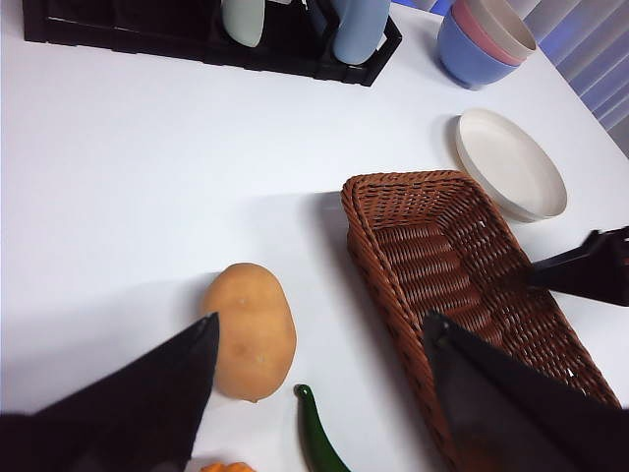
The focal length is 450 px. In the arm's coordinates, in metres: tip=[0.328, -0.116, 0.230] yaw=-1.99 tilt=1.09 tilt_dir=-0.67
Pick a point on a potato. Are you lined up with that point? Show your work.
Potato: pixel (258, 336)
Going straight down, the gripper lands at: (179, 468)
Error right in the image ≈ 0.022 m
Error up in the image ≈ 0.063 m
Image right, in the arm's axes = (cos(yaw), sin(yaw)) = (cos(-1.99), sin(-1.99)) = (-0.407, -0.913)
Image up, in the arm's axes = (-sin(yaw), cos(yaw)) = (0.913, -0.407)
Move = error right · image right + error up · image up = 0.022 · (-0.407, -0.913) + 0.063 · (0.913, -0.407) = (0.049, -0.046) m
New position = tip + move = (0.328, -0.116) + (0.049, -0.046) = (0.377, -0.162) m
Distance to move = √(0.049² + (-0.046)²) = 0.067 m
Lined up (within 0.02 m)? 0.067 ≥ 0.02, so no
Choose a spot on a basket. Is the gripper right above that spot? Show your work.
Basket: pixel (430, 243)
Going straight down, the gripper lands at: (179, 468)
Error right in the image ≈ 0.217 m
Error up in the image ≈ 0.231 m
Image right, in the arm's axes = (cos(yaw), sin(yaw)) = (cos(-1.99), sin(-1.99)) = (-0.407, -0.913)
Image up, in the arm's axes = (-sin(yaw), cos(yaw)) = (0.913, -0.407)
Move = error right · image right + error up · image up = 0.217 · (-0.407, -0.913) + 0.231 · (0.913, -0.407) = (0.123, -0.292) m
New position = tip + move = (0.328, -0.116) + (0.123, -0.292) = (0.451, -0.408) m
Distance to move = √(0.123² + (-0.292)²) = 0.317 m
Lined up (within 0.02 m)? 0.317 ≥ 0.02, so no
